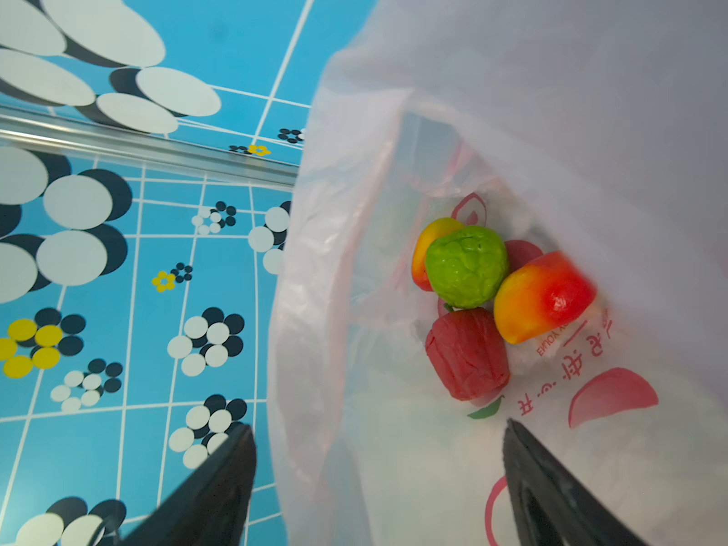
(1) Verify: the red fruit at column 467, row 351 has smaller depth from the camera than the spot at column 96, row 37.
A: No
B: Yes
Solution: B
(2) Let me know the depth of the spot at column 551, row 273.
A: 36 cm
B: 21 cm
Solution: B
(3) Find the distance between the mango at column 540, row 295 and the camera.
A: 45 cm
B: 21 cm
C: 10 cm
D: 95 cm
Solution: B
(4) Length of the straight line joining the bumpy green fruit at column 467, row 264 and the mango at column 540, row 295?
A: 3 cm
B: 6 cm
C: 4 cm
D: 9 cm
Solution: B
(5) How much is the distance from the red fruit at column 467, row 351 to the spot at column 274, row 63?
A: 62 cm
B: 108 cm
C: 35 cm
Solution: C
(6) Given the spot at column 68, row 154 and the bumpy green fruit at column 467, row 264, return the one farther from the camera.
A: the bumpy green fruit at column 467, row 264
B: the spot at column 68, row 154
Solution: B
